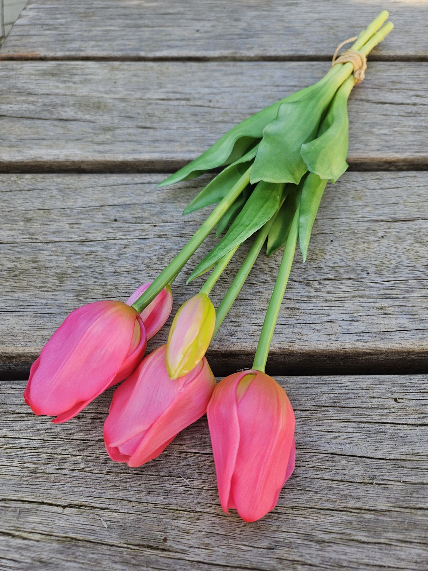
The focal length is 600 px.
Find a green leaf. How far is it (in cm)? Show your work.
Location: (233, 142)
Endpoints: (157, 187), (324, 78)
Size in pixels = sqrt((324 - 157)^2 + (187 - 78)^2) = 199 px
Actual size ≈ 15.7 cm
Depth = focal length * actual size / size in pixels = 600 * 15.7 / 199 = 47.3 cm
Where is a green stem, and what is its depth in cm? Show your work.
Location: (276, 297)
Endpoints: (256, 370), (298, 206)
Size in pixels = sqrt((298 - 256)^2 + (370 - 206)^2) = 169 px
Actual size ≈ 10.0 cm
Depth = focal length * actual size / size in pixels = 600 * 10.0 / 169 = 35.5 cm
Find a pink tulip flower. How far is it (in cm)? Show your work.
Location: (251, 441)
Endpoints: (250, 370), (253, 520)
Size in pixels = sqrt((253 - 250)^2 + (520 - 370)^2) = 150 px
Actual size ≈ 7.6 cm
Depth = focal length * actual size / size in pixels = 600 * 7.6 / 150 = 30.4 cm
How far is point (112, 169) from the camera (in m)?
0.542
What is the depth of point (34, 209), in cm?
49.1
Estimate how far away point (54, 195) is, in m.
0.502
